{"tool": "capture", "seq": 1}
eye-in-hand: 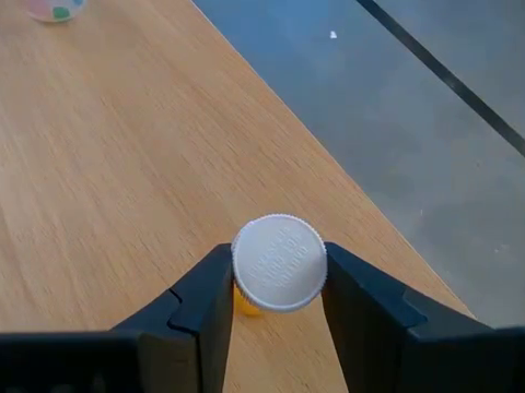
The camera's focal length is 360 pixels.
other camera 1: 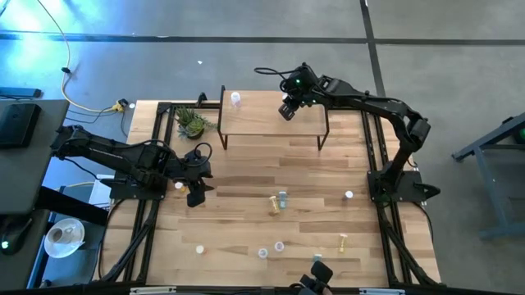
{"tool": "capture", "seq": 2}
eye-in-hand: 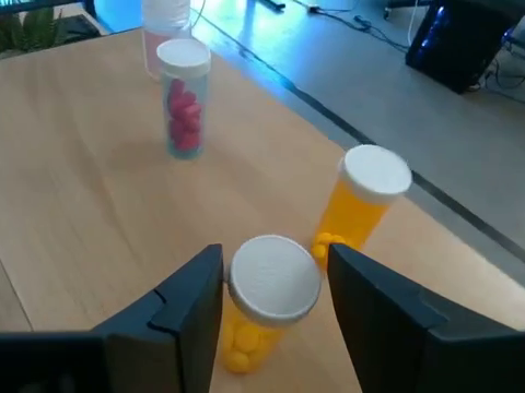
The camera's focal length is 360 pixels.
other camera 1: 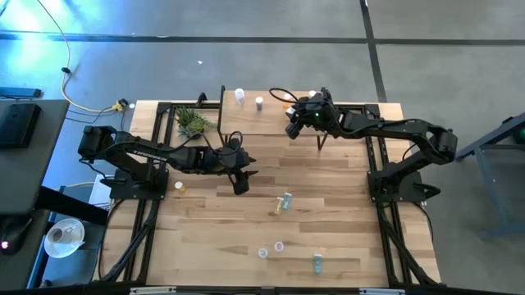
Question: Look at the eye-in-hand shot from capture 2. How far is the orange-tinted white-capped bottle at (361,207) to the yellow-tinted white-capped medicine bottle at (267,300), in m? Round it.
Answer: 0.06

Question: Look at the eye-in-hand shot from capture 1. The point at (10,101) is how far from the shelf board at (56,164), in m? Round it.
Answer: 0.04

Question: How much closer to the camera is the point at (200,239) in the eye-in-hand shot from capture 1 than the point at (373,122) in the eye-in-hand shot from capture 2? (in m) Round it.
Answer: 1.87

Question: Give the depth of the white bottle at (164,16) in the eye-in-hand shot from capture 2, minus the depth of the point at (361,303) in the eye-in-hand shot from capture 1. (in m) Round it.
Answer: 0.15

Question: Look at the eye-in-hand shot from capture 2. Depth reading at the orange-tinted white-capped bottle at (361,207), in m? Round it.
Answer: 0.14

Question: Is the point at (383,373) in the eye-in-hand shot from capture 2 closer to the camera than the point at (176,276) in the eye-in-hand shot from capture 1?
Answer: Yes.

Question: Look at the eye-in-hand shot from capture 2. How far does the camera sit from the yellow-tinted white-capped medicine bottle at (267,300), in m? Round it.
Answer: 0.09

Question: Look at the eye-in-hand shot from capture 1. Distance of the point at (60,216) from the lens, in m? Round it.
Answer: 0.15

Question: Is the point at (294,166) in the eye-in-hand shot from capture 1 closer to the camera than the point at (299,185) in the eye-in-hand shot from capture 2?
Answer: Yes.

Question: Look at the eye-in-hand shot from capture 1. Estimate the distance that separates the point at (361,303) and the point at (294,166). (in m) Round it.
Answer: 0.11

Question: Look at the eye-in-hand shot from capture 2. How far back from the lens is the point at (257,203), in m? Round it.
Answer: 0.20

